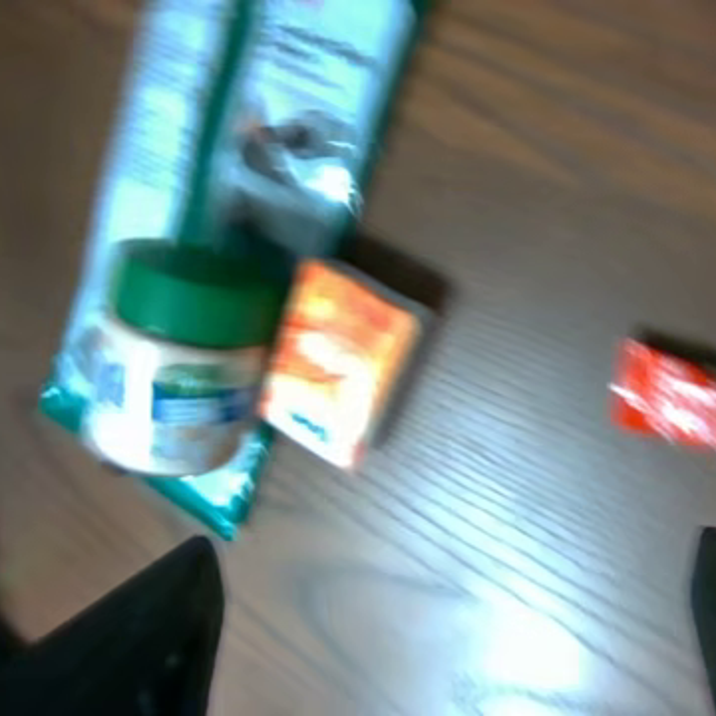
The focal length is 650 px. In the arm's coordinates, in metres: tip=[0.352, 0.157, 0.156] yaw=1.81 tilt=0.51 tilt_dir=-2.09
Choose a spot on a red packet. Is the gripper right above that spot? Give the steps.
Red packet: at (683, 404)
Spot straight below the gripper: (612, 411)
Error right in the picture: about 0.026 m
Error up in the picture: about 0.006 m
Picture right, in the arm's axes = (cos(yaw), sin(yaw)) = (cos(1.81), sin(1.81)) = (-0.237, 0.972)
Picture up, in the arm's axes = (-sin(yaw), cos(yaw)) = (-0.972, -0.237)
Move = error right * picture right + error up * picture up = 0.026 * (-0.237, 0.972) + 0.006 * (-0.972, -0.237) = (-0.012, 0.024) m
Goal = tip + move = (0.352, 0.157) + (-0.012, 0.024) = (0.340, 0.181) m
Distance to move = sqrt((-0.012)^2 + 0.024^2) = 0.027 m
Lined up (within 0.02 m)? 0.027 >= 0.02, so no
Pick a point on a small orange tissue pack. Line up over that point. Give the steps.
Small orange tissue pack: at (353, 329)
Spot straight below the gripper: (612, 411)
Error right in the picture: about -0.097 m
Error up in the picture: about 0.031 m
Picture right, in the arm's axes = (cos(yaw), sin(yaw)) = (cos(1.81), sin(1.81)) = (-0.237, 0.972)
Picture up, in the arm's axes = (-sin(yaw), cos(yaw)) = (-0.972, -0.237)
Move = error right * picture right + error up * picture up = -0.097 * (-0.237, 0.972) + 0.031 * (-0.972, -0.237) = (-0.007, -0.102) m
Goal = tip + move = (0.352, 0.157) + (-0.007, -0.102) = (0.345, 0.055) m
Distance to move = sqrt((-0.007)^2 + (-0.102)^2) = 0.102 m
Lined up to begin with (within 0.02 m)? 0.102 >= 0.02, so no
